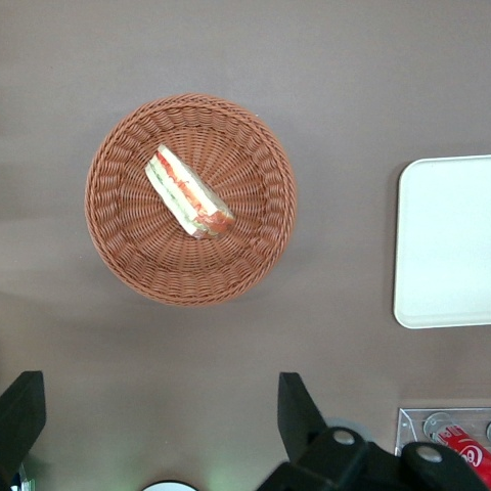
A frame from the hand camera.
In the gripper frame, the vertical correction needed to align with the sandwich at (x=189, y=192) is 6.8 cm up.
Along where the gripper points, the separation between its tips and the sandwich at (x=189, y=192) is 35.0 cm.
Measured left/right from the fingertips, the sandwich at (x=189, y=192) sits 0.9 cm to the right.
